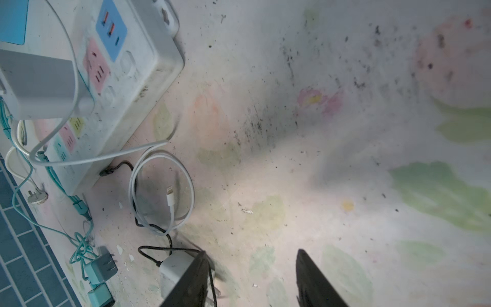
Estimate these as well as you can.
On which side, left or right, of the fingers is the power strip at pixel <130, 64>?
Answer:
Left.
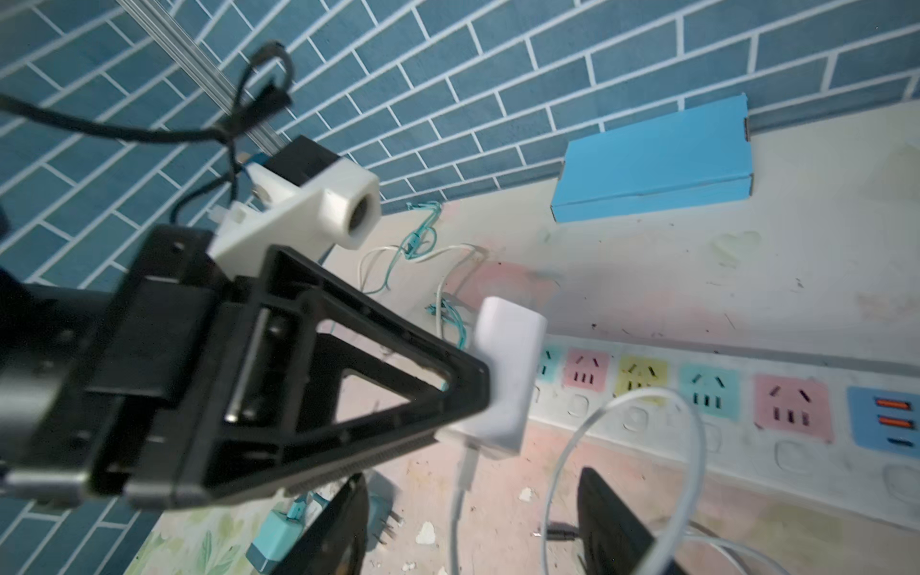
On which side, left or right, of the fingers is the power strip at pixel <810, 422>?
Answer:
Right.
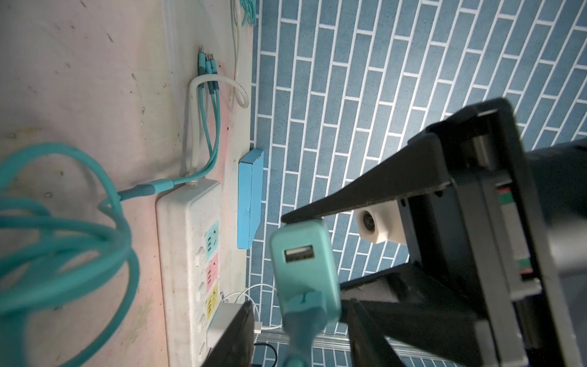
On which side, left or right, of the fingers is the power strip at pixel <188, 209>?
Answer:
Left.
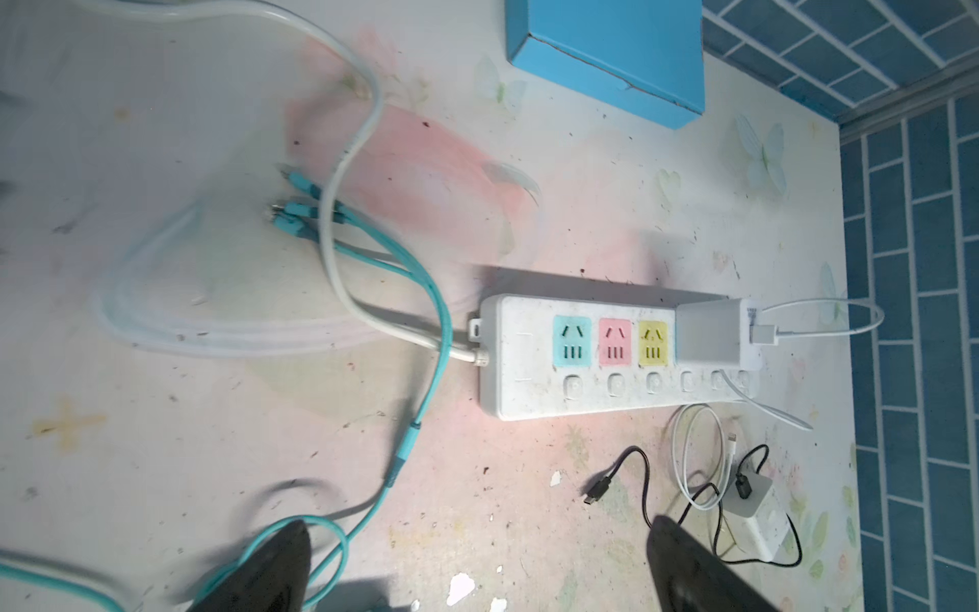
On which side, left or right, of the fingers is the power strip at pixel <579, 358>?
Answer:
Right.
